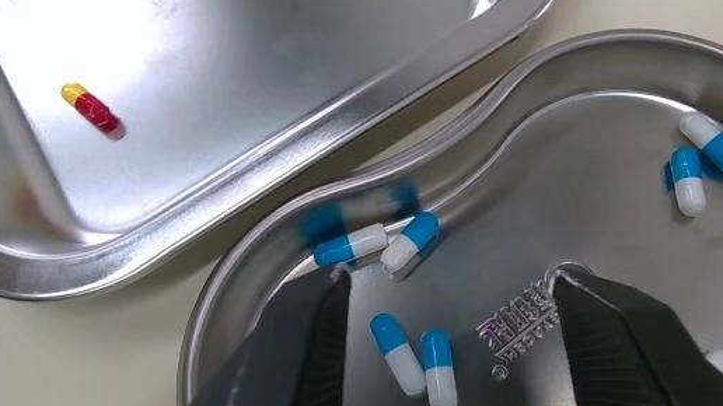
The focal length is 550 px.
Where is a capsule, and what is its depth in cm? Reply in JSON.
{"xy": [90, 107], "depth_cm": 18.0}
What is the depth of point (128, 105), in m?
0.188
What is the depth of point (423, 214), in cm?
15.6
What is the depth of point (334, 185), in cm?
14.1
